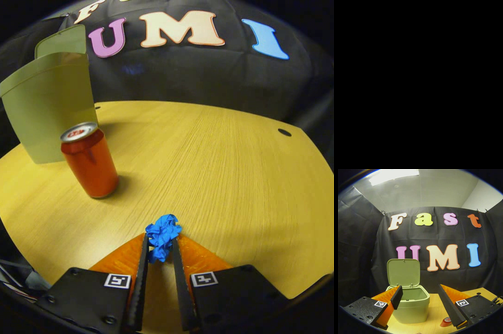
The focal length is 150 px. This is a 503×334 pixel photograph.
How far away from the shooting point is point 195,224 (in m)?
0.180

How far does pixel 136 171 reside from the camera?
0.874 ft

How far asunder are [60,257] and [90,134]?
7.84 inches

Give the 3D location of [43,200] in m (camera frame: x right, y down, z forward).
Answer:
(-0.239, 0.073, 0.208)

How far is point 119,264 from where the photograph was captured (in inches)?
2.97

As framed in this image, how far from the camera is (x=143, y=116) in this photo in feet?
1.622

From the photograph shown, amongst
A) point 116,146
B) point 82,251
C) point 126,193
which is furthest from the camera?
point 116,146

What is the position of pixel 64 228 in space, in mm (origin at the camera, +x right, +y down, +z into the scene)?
(-155, 105, 169)

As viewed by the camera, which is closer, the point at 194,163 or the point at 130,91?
the point at 194,163

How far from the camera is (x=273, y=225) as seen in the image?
0.162 metres

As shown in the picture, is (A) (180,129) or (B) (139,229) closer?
(B) (139,229)

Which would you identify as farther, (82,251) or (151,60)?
(151,60)

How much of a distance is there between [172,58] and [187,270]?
74.3cm

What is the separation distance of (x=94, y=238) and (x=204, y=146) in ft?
0.974

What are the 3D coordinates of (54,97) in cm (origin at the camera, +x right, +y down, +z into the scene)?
(-21.8, -15.7, 19.8)

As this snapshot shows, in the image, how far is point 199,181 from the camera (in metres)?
0.242

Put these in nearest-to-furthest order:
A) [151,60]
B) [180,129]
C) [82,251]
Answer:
[82,251], [180,129], [151,60]

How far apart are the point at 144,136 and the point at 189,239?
31.2cm

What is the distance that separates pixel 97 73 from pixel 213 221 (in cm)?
87.5

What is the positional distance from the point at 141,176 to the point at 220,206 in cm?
14.3

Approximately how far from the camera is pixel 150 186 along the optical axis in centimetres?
23.7

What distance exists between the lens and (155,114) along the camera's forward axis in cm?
50.4

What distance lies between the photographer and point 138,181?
247mm
